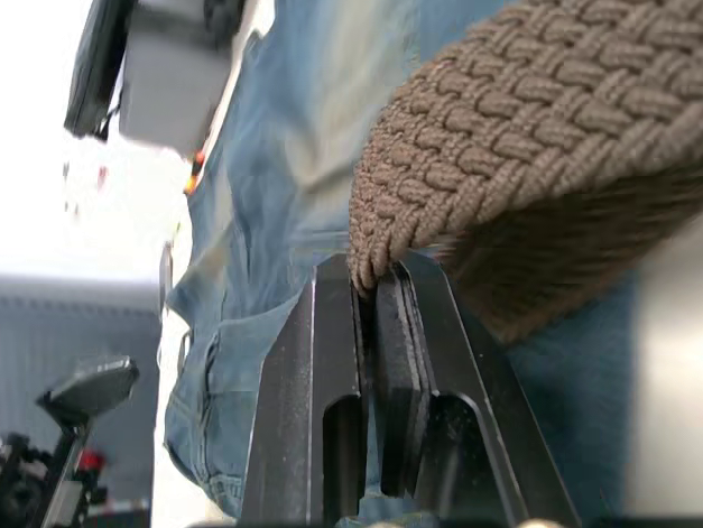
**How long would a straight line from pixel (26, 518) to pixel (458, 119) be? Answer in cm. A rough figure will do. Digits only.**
24

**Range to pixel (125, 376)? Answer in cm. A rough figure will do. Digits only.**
20

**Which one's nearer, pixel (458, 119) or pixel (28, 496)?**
pixel (458, 119)

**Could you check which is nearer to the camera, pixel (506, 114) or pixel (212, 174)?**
pixel (506, 114)

